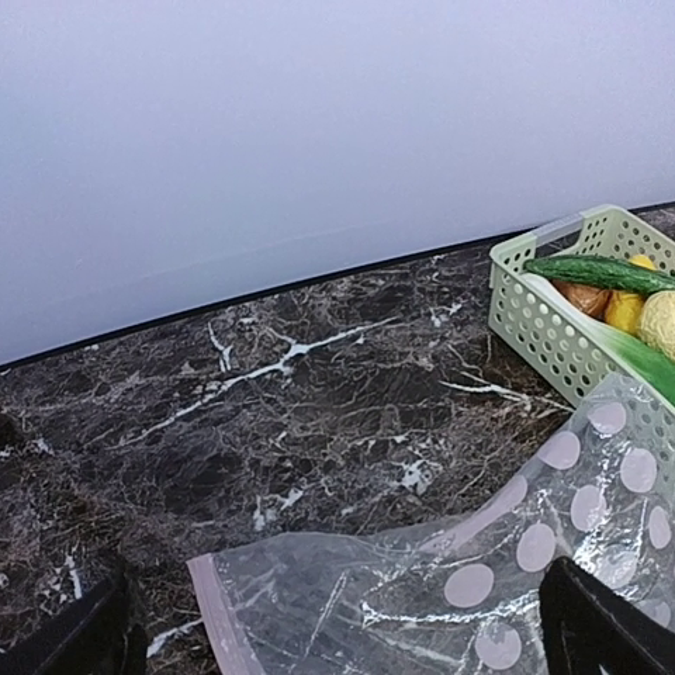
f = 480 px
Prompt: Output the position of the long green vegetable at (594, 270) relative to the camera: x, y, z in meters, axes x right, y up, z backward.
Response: (0.230, 0.061, -0.383)

